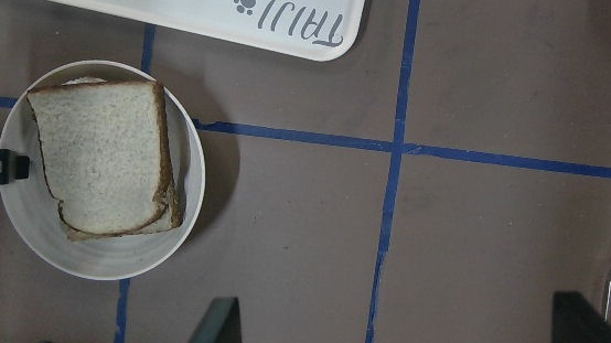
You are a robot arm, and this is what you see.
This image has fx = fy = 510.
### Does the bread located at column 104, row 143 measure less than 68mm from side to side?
No.

